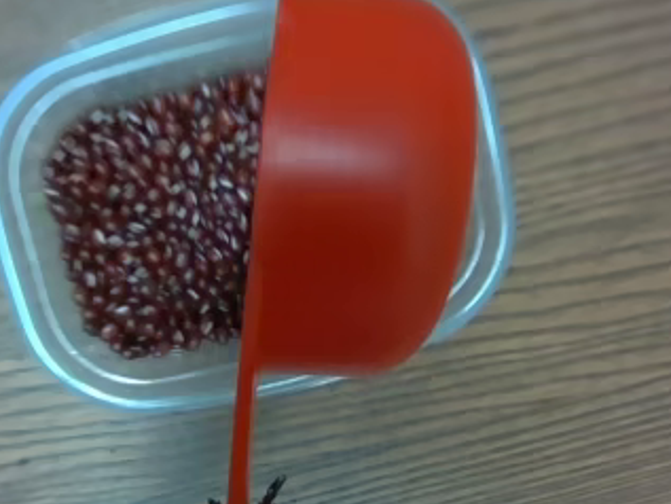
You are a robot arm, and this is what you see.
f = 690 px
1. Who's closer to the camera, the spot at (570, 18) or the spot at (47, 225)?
The spot at (47, 225)
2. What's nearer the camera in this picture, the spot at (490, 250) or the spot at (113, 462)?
The spot at (490, 250)
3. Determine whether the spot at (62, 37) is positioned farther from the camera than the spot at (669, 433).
Nope
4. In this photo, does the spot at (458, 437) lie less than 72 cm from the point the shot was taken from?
Yep
